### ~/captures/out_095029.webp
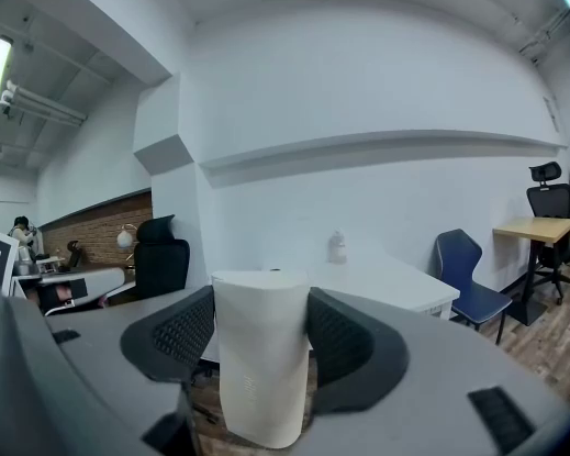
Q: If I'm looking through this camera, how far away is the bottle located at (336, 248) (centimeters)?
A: 97.2
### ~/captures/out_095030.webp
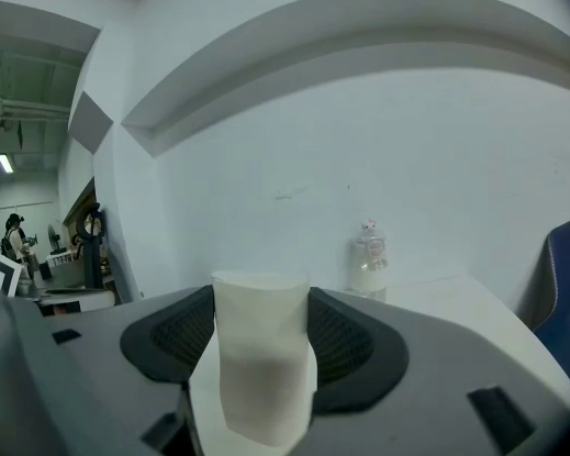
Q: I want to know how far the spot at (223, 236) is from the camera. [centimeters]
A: 53.7
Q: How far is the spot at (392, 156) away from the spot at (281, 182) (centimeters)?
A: 28.5
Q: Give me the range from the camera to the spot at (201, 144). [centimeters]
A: 47.5
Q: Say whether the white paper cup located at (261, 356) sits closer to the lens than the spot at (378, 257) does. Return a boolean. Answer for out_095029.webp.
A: True
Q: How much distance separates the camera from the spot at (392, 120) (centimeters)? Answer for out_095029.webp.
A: 75.8
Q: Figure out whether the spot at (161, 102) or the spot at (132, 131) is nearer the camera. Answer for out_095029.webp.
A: spot at (161, 102)
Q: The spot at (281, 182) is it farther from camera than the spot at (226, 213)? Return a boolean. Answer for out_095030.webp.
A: False
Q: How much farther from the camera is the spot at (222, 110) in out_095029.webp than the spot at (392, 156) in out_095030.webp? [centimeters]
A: 48.9
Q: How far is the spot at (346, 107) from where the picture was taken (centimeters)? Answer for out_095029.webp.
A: 77.3
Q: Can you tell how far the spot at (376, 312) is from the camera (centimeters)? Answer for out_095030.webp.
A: 6.4
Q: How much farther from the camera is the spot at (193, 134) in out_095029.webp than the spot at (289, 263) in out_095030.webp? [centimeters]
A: 35.6
